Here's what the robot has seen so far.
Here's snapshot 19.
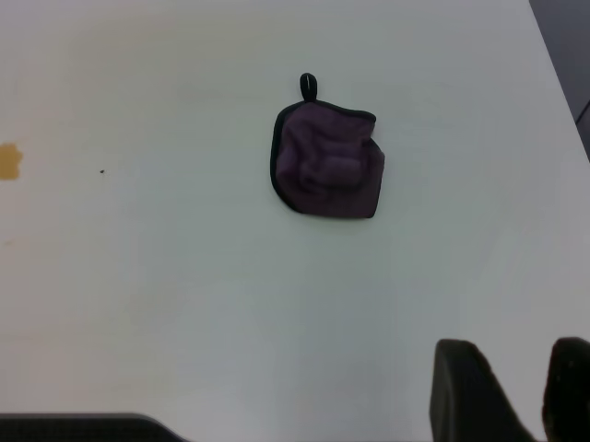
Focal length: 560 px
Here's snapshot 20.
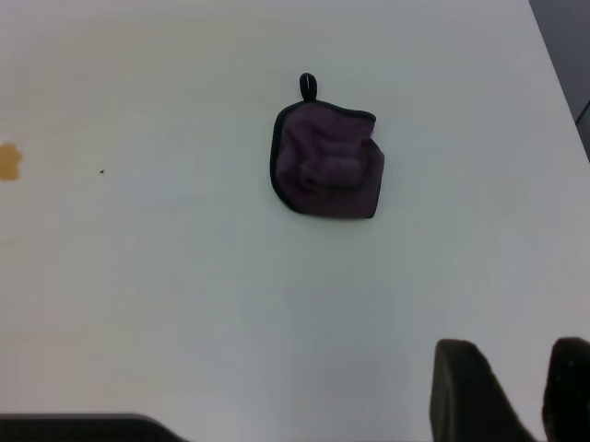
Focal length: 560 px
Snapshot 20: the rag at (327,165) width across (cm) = 11.7
